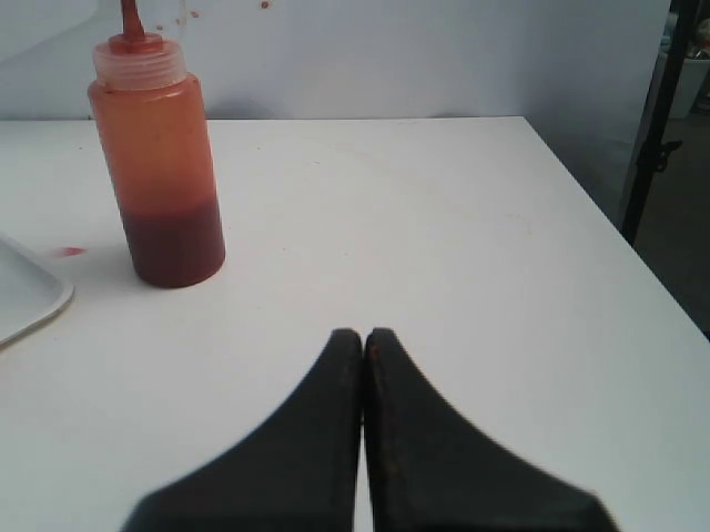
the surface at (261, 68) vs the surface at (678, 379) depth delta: 33.6 cm.
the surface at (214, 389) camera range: 33.1 cm.
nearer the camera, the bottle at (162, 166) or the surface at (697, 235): The bottle at (162, 166).
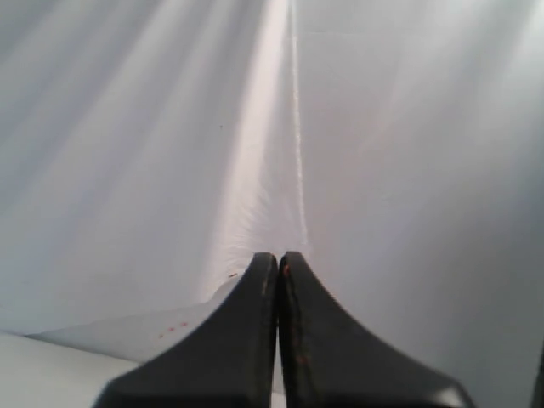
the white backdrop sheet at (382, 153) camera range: 71.0 cm.
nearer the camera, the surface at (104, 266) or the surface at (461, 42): The surface at (461, 42).
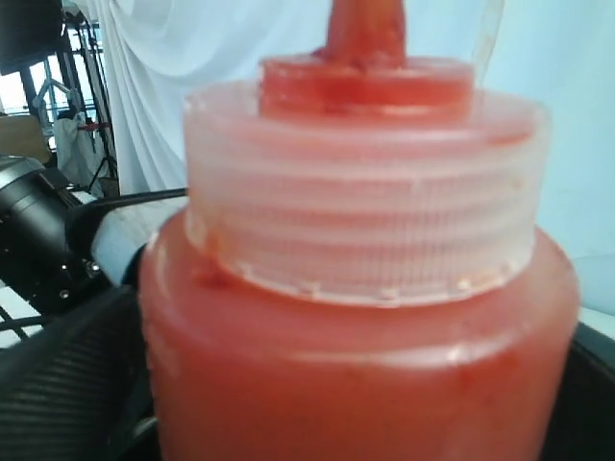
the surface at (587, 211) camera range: 55.9 cm.
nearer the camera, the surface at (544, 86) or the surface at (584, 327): The surface at (584, 327).
